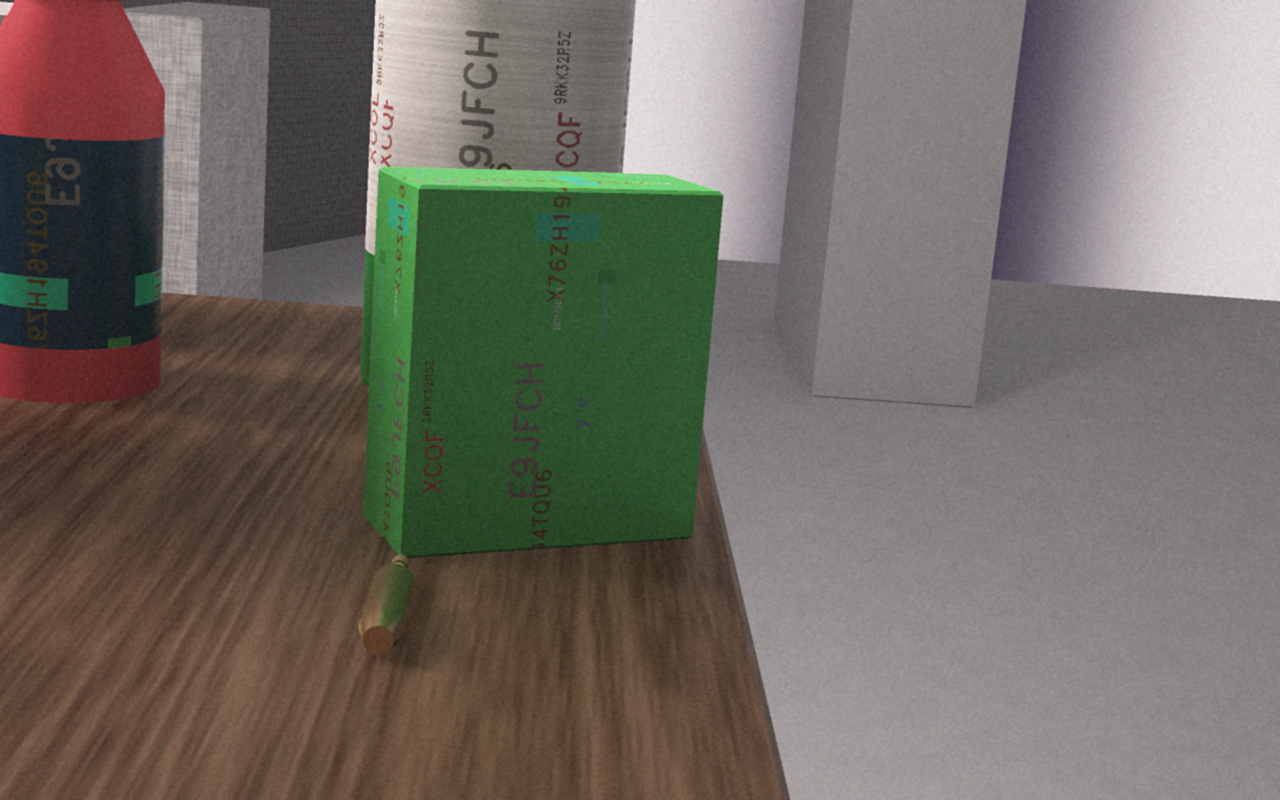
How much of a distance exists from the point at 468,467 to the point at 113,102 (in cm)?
16.5

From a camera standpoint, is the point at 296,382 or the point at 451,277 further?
the point at 296,382

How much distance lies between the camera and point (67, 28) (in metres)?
0.473

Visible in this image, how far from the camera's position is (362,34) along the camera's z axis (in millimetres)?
4630

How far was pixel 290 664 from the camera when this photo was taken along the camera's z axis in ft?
1.069

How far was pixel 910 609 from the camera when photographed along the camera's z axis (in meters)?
2.248

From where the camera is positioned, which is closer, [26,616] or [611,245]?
[26,616]

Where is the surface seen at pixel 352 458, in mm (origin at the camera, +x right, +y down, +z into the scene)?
(-74, 15, 459)

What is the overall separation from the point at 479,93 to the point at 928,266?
286.2cm

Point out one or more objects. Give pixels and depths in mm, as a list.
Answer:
- box (537, 358): 387 mm

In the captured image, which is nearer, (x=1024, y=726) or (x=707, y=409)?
(x=1024, y=726)

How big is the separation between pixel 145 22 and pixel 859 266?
4.372 ft

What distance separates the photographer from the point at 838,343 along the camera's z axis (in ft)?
10.903

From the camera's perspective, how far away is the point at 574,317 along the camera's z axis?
389mm

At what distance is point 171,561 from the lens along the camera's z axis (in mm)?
374

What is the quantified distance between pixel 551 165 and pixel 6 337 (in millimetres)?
156

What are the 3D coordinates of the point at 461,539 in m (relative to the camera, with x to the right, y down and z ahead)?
(-0.039, 0.031, 0.391)

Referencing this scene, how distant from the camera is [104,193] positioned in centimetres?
47.9
